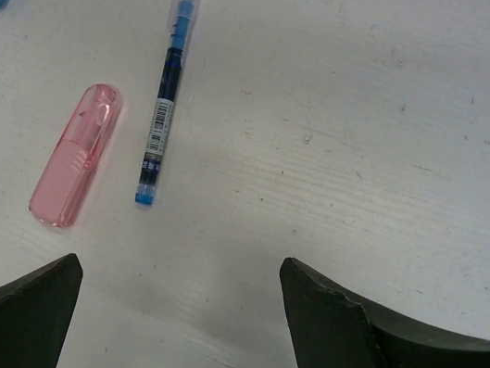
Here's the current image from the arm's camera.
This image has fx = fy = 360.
Operator: What length does the pink highlighter have?
A. 0.059 metres
B. 0.085 metres
Robot: B.
Operator: The pink highlighter: how wide?
A. 0.025 metres
B. 0.052 metres
Robot: A.
Operator: how far away is the blue pen seen at (x=182, y=14) from the camera in this shot
A. 0.134 metres
B. 0.195 metres
Robot: B.
Operator: What's the distance to the pink highlighter from the camera position?
A. 0.204 metres
B. 0.078 metres
C. 0.330 metres
D. 0.126 metres
Robot: A.
